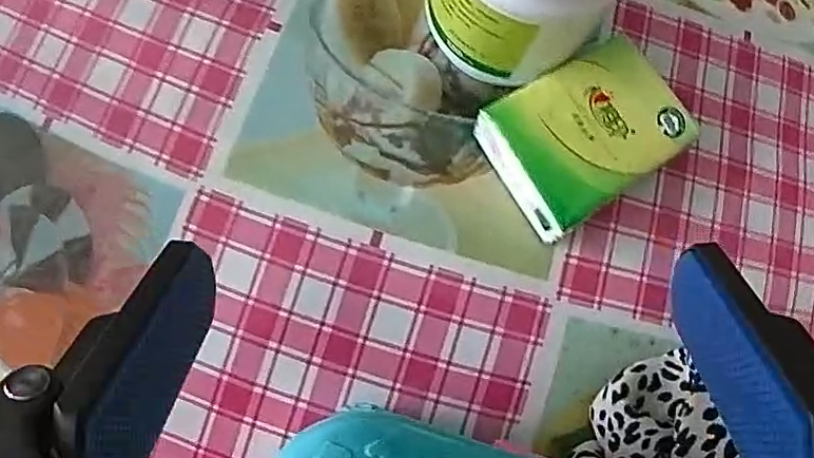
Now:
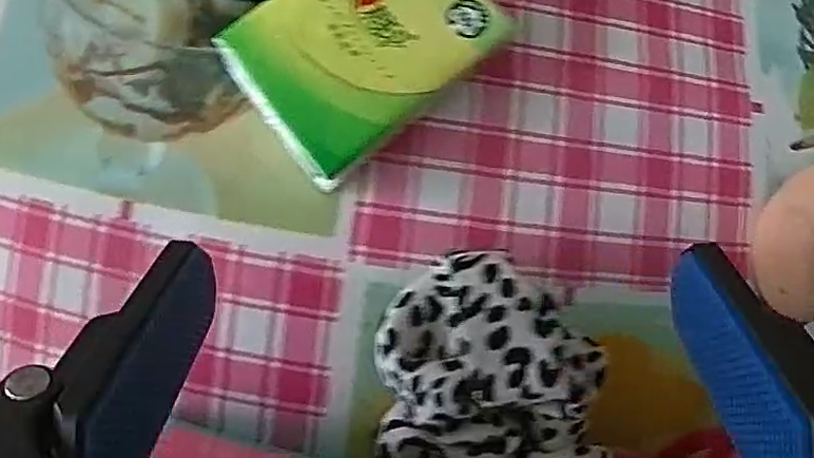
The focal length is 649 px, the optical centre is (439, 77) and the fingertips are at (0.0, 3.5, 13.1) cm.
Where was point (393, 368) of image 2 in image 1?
[618, 411]
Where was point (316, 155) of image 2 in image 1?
[556, 213]
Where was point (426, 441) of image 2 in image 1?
out of view
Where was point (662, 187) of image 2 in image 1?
[785, 268]
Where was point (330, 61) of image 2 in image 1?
[573, 142]
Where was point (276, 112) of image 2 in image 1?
[526, 175]
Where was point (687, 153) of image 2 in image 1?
[805, 244]
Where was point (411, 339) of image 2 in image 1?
[634, 395]
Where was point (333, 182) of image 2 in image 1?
[556, 236]
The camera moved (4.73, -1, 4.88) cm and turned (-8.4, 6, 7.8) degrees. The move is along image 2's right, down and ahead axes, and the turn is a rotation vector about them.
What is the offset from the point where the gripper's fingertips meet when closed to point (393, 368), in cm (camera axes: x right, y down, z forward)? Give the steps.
Match in image 1: (618, 411)
Lens distortion: too large to triangulate
Depth ≈ 13.7 cm
Right of the camera ≈ -1.0 cm
Down from the camera ≈ 6.6 cm
From the fingertips = (right, down, depth) - fingertips = (-1.0, 6.6, 13.7) - (0.0, 3.5, 13.1) = (-1.0, 3.1, 0.6) cm
If I closed now, would that point be between the fingertips? no
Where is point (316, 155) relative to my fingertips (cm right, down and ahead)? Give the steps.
Match in image 1: (556, 213)
Lens distortion: small
Corrected for the turn = (556, 213) rotated by (8.4, -6, -7.8) degrees = (496, 103)
Disparity in x = 496 - 316 = 180 px
Pixels from centre = 496 - 439 = 57 px
Depth = (focal length × move right - pixels from centre × move ahead) / disparity = (649 × 4.73 - 57 × 4.88) / 180 = (3069.77 - 278.16) / 180 = 2791.61 / 180 = 15.5 cm
Right of the camera = (x - centre x) × depth / focal length = (316 - 439) × 15.5 / 649 = -2.9 cm
Down from the camera = (y - centre y) × depth / focal length = (155 - 77) × 15.5 / 649 = 1.9 cm
From the fingertips = (right, down, depth) - fingertips = (-2.9, 1.9, 15.5) - (0.0, 3.5, 13.1) = (-2.9, -1.6, 2.4) cm
If I closed now, would that point be between the fingertips? no
